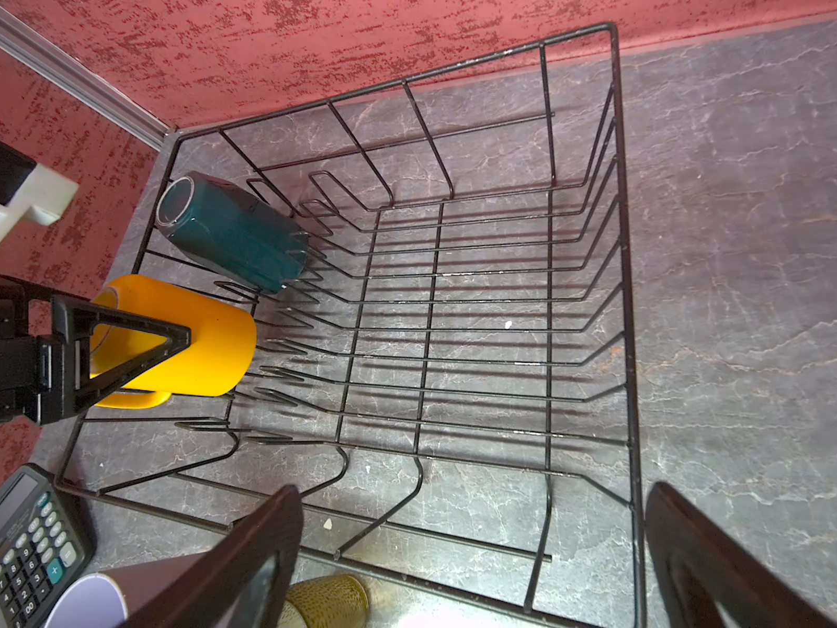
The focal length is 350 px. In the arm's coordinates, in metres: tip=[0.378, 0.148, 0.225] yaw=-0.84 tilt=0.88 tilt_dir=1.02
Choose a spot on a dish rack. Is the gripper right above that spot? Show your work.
Dish rack: pixel (434, 395)
Going straight down, the gripper lands at: (557, 472)
Offset right in the picture ~ -0.107 m
Offset up in the picture ~ 0.060 m
Picture right, in the arm's axes = (cos(yaw), sin(yaw)) = (cos(-0.84), sin(-0.84)) = (0.667, -0.745)
Picture up, in the arm's axes = (-sin(yaw), cos(yaw)) = (0.745, 0.667)
Move = offset right * picture right + offset up * picture up = -0.107 * (0.667, -0.745) + 0.060 * (0.745, 0.667) = (-0.027, 0.120) m
New position = tip + move = (0.378, 0.148) + (-0.027, 0.120) = (0.351, 0.268) m
Length of the move = sqrt((-0.027)**2 + 0.120**2) = 0.123 m
Lined up (within 0.02 m)? 0.123 >= 0.02, so no
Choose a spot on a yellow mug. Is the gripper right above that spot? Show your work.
Yellow mug: pixel (207, 369)
Going straight down, the gripper lands at: (557, 472)
Offset right in the picture ~ -0.265 m
Offset up in the picture ~ 0.071 m
Picture right, in the arm's axes = (cos(yaw), sin(yaw)) = (cos(-0.84), sin(-0.84)) = (0.667, -0.745)
Picture up, in the arm's axes = (-sin(yaw), cos(yaw)) = (0.745, 0.667)
Move = offset right * picture right + offset up * picture up = -0.265 * (0.667, -0.745) + 0.071 * (0.745, 0.667) = (-0.124, 0.245) m
New position = tip + move = (0.378, 0.148) + (-0.124, 0.245) = (0.254, 0.393) m
Length of the move = sqrt((-0.124)**2 + 0.245**2) = 0.275 m
Lined up (within 0.02 m)? 0.275 >= 0.02, so no
